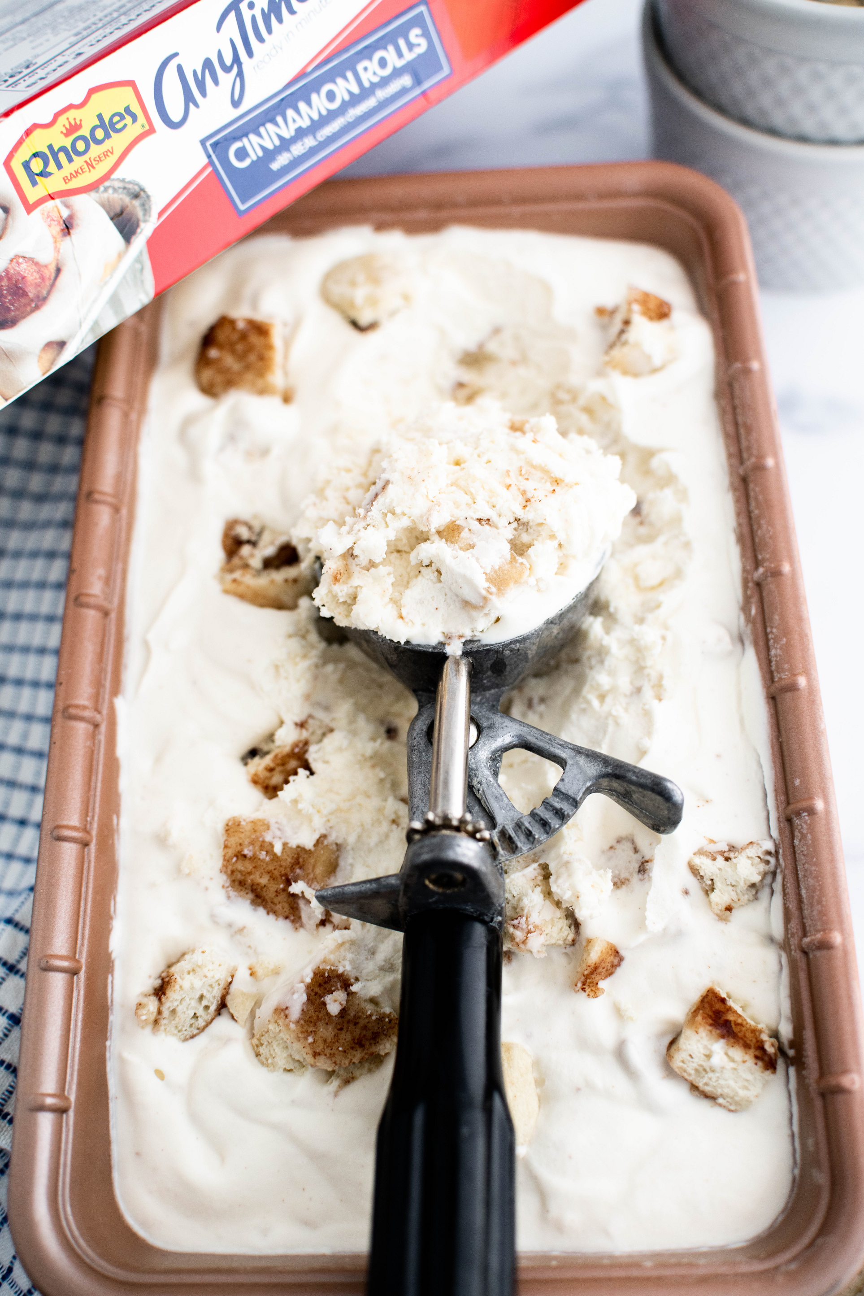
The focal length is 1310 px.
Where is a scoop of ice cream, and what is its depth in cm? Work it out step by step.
Position in the image: (462, 526)
Endpoints: (323, 560), (628, 488)
Apparent span = sqrt((628 - 323)**2 + (560 - 488)**2) = 313 px
True span ~ 6.9 cm
Distance = focal length * true span / apparent span = 1310 * 6.9 / 313 = 28.9 cm
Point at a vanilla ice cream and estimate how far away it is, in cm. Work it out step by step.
Position in the image: (336, 726)
Endpoints: (429, 236), (522, 1247)
Apparent span = sqrt((522 - 429)**2 + (1247 - 236)**2) = 1015 px
True span ~ 23.2 cm
Distance = focal length * true span / apparent span = 1310 * 23.2 / 1015 = 29.9 cm
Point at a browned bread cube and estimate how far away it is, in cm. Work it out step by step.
Position in the image: (325, 1025)
Endpoints: (253, 1040), (394, 1012)
Apparent span = sqrt((394 - 253)**2 + (1040 - 1012)**2) = 144 px
True span ~ 3.1 cm
Distance = focal length * true span / apparent span = 1310 * 3.1 / 144 = 28.2 cm
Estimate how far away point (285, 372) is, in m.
0.354
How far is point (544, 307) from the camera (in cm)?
35.7
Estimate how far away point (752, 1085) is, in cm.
27.1
